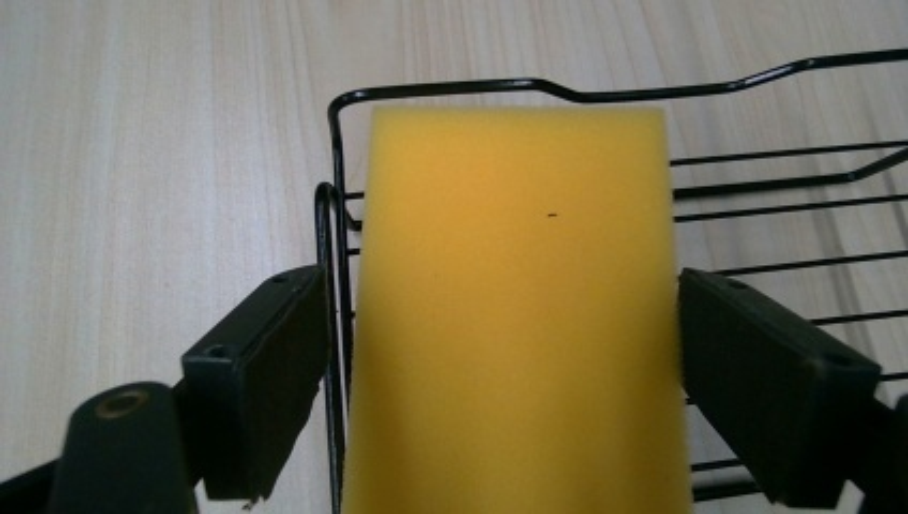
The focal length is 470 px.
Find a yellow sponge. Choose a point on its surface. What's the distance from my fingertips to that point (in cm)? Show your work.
Where the fingertips would meet: pixel (490, 283), depth ≈ 11.2 cm
Yellow sponge: pixel (519, 403), depth ≈ 8.1 cm
Forward = object depth - fingertip depth = 8.1 - 11.2 = -3.1 cm
Right of the fingertips ≈ 0.3 cm
Down from the fingertips ≈ 1.9 cm
Distance = sqrt(forward^2 + right^2 + down^2) = sqrt((-3.1)^2 + 0.3^2 + 1.9^2) = 3.6 cm
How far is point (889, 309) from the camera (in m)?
0.174
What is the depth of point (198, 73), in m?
0.186
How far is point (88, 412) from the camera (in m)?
0.060
